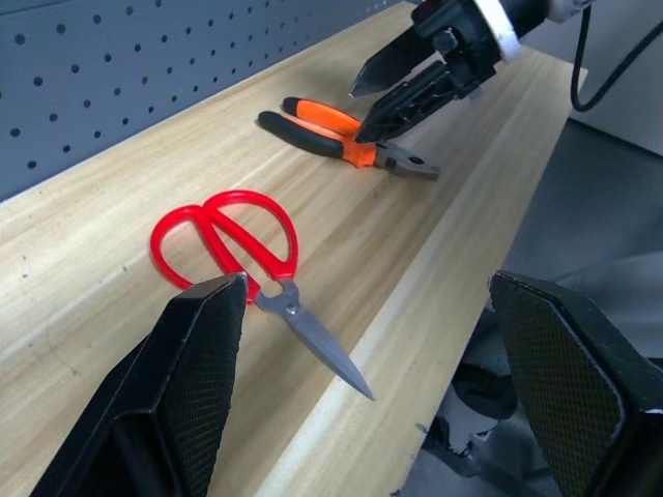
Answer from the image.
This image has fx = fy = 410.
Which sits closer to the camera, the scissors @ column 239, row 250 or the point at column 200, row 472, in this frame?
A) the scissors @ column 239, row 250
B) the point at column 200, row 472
B
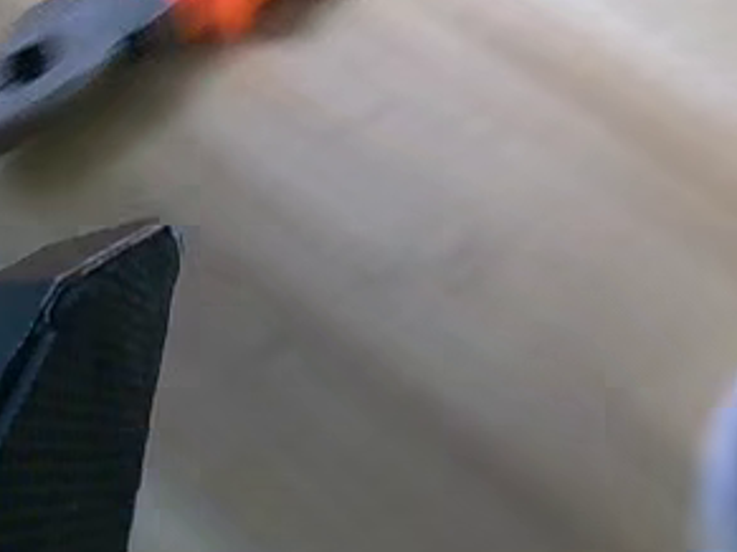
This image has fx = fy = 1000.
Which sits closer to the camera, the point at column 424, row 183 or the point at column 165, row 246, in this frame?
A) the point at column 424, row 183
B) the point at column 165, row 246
B
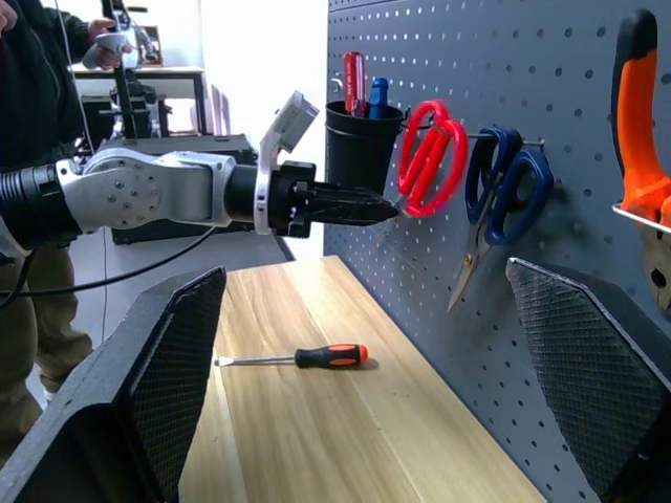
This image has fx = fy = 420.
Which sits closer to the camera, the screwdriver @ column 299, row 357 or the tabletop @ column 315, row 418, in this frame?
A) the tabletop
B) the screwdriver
A
